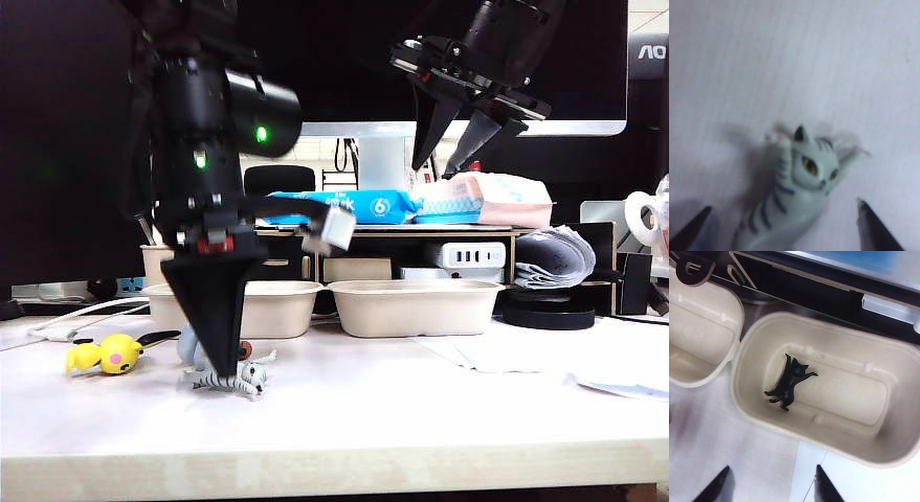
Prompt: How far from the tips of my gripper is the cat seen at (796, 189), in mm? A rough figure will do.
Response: 8

